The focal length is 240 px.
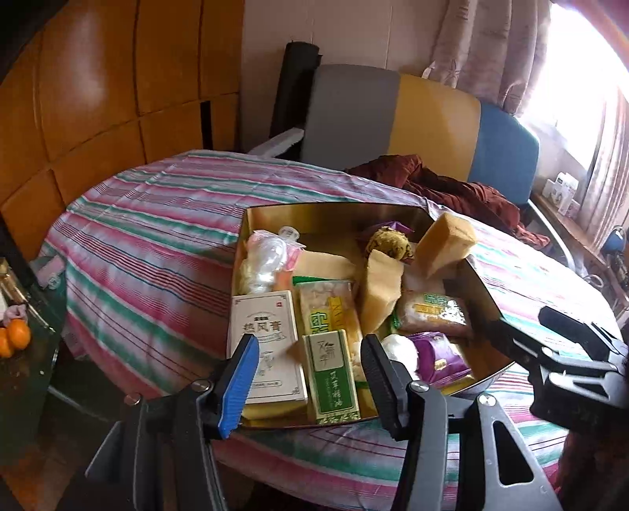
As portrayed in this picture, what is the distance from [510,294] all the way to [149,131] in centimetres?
121.5

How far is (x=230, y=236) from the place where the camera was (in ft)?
1.182

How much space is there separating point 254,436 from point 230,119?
148.2 centimetres

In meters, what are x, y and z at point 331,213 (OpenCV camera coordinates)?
(0.035, -0.092, 0.357)

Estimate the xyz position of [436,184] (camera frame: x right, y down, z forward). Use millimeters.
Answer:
(377, -266, 609)

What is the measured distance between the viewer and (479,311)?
244mm

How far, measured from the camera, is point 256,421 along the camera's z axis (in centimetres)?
16.0

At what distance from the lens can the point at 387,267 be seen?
9.17 inches

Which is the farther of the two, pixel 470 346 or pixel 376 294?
pixel 470 346

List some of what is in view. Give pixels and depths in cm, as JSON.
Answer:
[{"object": "dark red garment", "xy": [452, 185], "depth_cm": 58.9}, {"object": "white box", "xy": [271, 318], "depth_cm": 19.3}, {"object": "green box", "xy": [332, 377], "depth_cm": 16.0}, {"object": "gold tin", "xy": [334, 208], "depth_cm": 35.2}]

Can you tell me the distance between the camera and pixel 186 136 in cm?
89.7

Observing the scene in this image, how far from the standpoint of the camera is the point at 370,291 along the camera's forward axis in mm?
210

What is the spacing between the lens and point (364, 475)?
0.493 feet

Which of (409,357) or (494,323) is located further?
(494,323)

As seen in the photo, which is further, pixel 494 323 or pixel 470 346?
pixel 470 346

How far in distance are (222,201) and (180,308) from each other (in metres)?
0.259

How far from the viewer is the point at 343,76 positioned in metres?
0.809

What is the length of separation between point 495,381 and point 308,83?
1291mm
